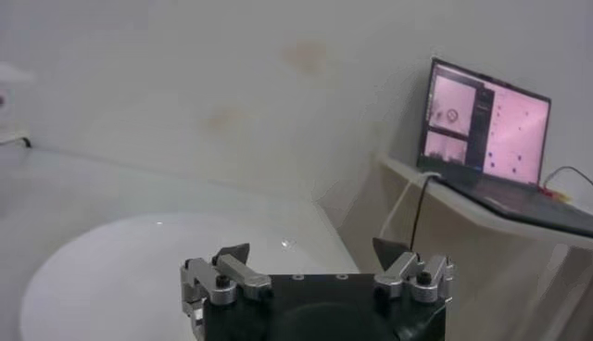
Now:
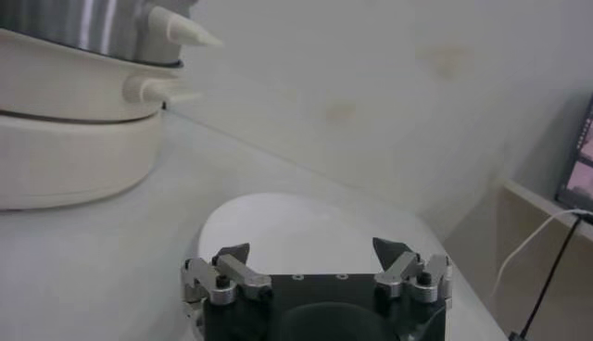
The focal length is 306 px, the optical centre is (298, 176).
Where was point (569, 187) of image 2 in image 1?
[426, 154]
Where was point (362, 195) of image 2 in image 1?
[257, 194]
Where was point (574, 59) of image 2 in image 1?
[411, 45]
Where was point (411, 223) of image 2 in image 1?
[305, 212]
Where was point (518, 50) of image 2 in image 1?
[366, 42]
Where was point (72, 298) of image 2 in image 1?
out of view
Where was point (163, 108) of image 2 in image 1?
[28, 146]
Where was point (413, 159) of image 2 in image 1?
[299, 152]
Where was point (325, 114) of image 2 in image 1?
[205, 123]
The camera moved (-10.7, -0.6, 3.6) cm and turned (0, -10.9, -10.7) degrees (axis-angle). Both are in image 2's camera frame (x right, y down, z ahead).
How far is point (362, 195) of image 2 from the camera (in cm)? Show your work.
Same point in image 1: (257, 194)
Lens distortion: small
Without the rotation = (257, 194) rotated by (0, 10.9, 10.7) degrees = (313, 191)
Parallax in x = 313 - 362 = -49 px
Pixels from centre = 313 - 298 = 15 px
Depth = (focal length * move right - pixels from centre * move ahead) / parallax = (306 * (-10.7) - 15 * 3.6) / (-49) = (-3274.2 - 54) / (-49) = -3328.2 / (-49) = 67.9 cm
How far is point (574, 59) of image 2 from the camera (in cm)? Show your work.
Same point in image 1: (411, 45)
Lens distortion: small
Without the rotation = (411, 45) rotated by (0, 10.9, 10.7) degrees = (509, 63)
Parallax in x = 509 - 574 = -65 px
Pixels from centre = 509 - 298 = 211 px
Depth = (focal length * move right - pixels from centre * move ahead) / parallax = (306 * (-10.7) - 211 * 3.6) / (-65) = (-3274.2 - 759.6) / (-65) = -4033.8 / (-65) = 62.1 cm
